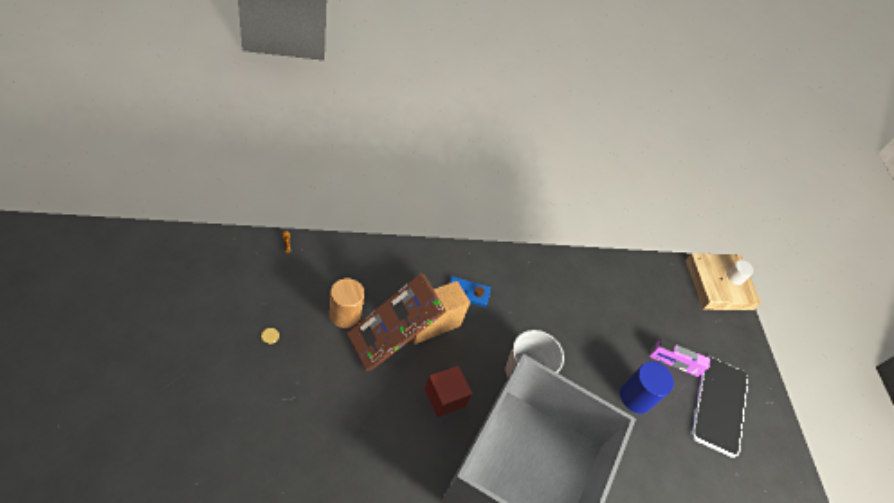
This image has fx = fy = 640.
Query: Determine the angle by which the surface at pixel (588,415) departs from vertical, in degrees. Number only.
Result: 0
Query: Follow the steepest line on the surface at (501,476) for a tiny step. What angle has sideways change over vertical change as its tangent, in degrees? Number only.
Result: 90
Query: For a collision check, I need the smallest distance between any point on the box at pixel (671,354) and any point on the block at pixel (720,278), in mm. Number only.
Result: 121
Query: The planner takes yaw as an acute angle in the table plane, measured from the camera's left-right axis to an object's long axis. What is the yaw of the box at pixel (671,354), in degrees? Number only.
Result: 20
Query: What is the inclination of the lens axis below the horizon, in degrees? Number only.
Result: 53
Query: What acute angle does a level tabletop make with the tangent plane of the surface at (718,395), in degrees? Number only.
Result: 0
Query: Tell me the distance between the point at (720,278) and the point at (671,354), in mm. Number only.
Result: 214
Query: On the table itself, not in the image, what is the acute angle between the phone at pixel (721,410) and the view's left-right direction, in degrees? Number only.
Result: 68
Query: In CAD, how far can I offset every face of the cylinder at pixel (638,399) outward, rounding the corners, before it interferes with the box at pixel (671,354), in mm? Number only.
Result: 54
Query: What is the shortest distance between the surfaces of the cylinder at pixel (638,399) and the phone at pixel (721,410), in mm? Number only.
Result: 67
